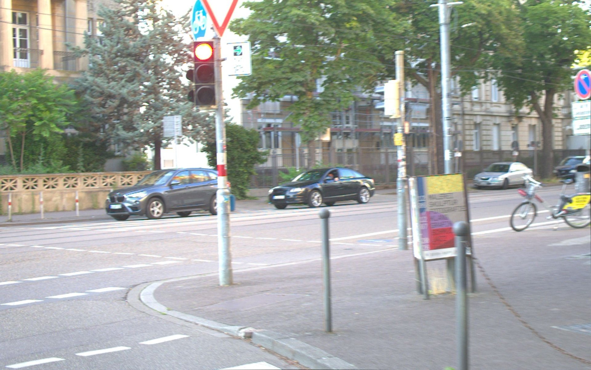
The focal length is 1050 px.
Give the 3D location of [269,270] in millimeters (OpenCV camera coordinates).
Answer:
(-366, 1327, 15766)

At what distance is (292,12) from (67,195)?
12.0 metres

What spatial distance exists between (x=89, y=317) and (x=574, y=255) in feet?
23.4

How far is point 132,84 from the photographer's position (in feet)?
137

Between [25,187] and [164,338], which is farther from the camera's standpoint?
[25,187]

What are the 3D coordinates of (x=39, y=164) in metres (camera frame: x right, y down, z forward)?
(-9.58, -0.63, 39.75)

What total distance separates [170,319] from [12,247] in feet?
37.4

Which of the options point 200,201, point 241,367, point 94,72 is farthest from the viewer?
point 94,72

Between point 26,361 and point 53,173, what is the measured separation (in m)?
30.7

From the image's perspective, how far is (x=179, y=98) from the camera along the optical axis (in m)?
43.2

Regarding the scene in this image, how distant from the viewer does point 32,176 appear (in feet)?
124

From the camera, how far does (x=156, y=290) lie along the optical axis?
13.7 meters

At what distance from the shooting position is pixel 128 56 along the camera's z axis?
42.5 metres

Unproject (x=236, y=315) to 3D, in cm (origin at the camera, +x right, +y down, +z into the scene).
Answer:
(-59, 137, 1087)

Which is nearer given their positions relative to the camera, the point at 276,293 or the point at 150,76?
the point at 276,293

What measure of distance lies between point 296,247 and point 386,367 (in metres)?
13.0

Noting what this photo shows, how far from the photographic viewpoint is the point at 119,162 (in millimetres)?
48766

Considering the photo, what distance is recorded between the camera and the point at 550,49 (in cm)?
5582

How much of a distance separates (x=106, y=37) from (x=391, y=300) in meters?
39.2

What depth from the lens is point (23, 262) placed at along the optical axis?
17818 mm

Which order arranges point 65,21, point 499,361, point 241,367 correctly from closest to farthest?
point 499,361 < point 241,367 < point 65,21

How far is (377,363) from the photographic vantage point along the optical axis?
768cm

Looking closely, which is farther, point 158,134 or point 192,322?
point 158,134
